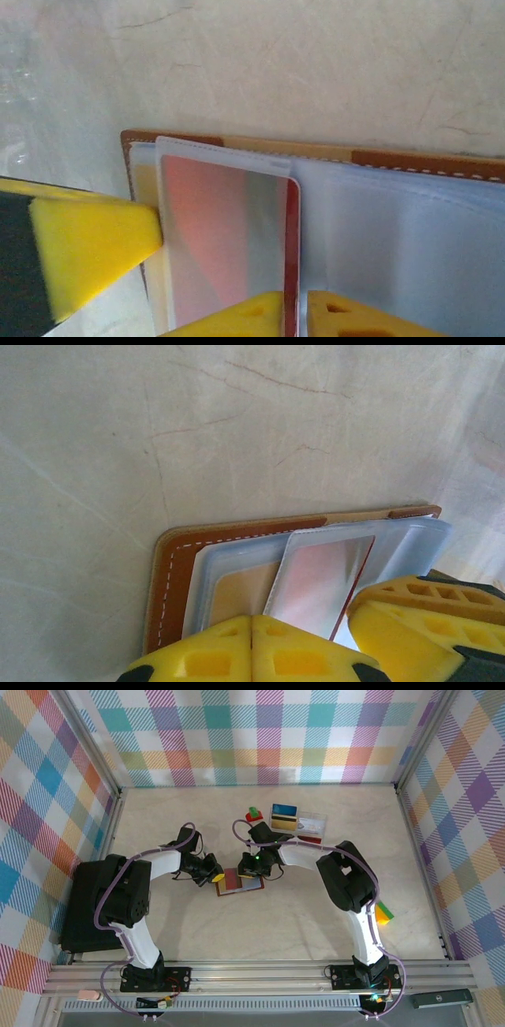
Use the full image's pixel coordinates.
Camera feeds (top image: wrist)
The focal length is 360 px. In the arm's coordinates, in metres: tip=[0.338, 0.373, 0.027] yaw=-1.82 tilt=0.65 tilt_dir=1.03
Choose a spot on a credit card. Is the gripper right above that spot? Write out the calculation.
Credit card: pixel (229, 229)
Going straight down, the gripper lands at: (316, 291)
Offset right in the image ≈ -0.033 m
Offset up in the image ≈ 0.011 m
Image right, in the arm's axes = (cos(yaw), sin(yaw)) = (cos(-1.82), sin(-1.82)) = (-0.247, -0.969)
Image up, in the arm's axes = (-sin(yaw), cos(yaw)) = (0.969, -0.247)
Move = offset right × image right + offset up × image up = -0.033 × (-0.247, -0.969) + 0.011 × (0.969, -0.247) = (0.019, 0.029) m
New position = tip + move = (0.338, 0.373) + (0.019, 0.029) = (0.357, 0.402) m
Length of the move = √(0.019² + 0.029²) = 0.035 m
Lined up (within 0.02 m)? 0.035 ≥ 0.02, so no
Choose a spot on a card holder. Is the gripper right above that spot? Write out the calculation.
Card holder: pixel (440, 160)
Going straight down, the gripper lands at: (316, 291)
Offset right in the image ≈ 0.029 m
Offset up in the image ≈ 0.043 m
Image right, in the arm's axes = (cos(yaw), sin(yaw)) = (cos(-1.82), sin(-1.82)) = (-0.247, -0.969)
Image up, in the arm's axes = (-sin(yaw), cos(yaw)) = (0.969, -0.247)
Move = offset right × image right + offset up × image up = 0.029 × (-0.247, -0.969) + 0.043 × (0.969, -0.247) = (0.035, -0.039) m
New position = tip + move = (0.338, 0.373) + (0.035, -0.039) = (0.373, 0.334) m
Length of the move = √(0.035² + (-0.039)²) = 0.052 m
Lined up (within 0.02 m)? 0.052 ≥ 0.02, so no
